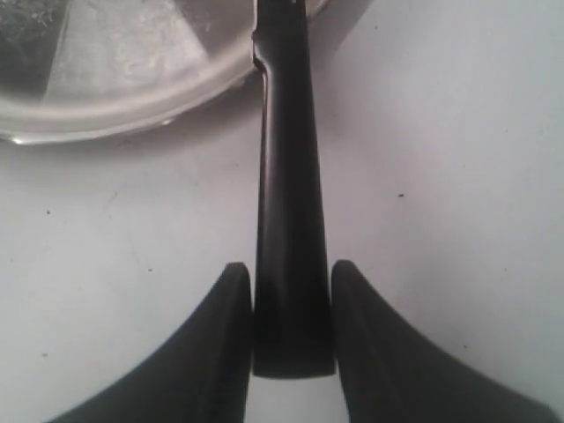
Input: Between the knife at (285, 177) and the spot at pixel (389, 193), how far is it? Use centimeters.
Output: Roughly 6.9 centimetres.
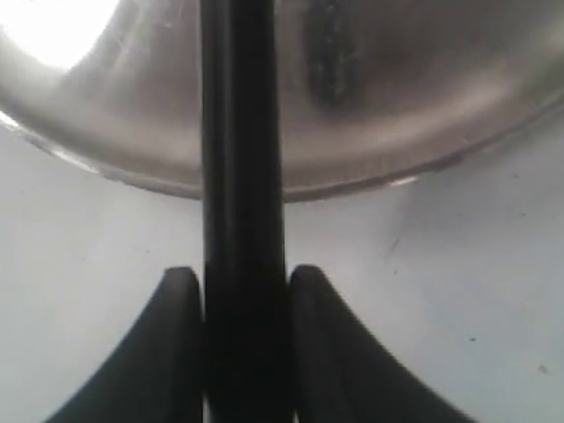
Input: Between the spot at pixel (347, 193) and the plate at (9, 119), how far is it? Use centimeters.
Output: Roughly 10.1 centimetres.
